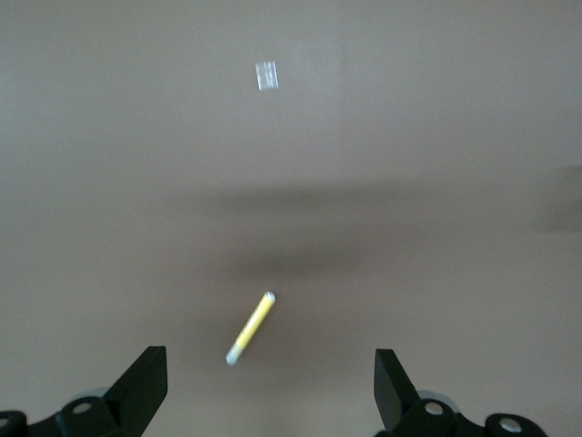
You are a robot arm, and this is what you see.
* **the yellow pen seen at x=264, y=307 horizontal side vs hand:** left
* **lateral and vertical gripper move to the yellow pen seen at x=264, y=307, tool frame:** left by 34 millimeters and down by 92 millimeters
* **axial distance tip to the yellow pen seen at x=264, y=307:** 344 millimeters
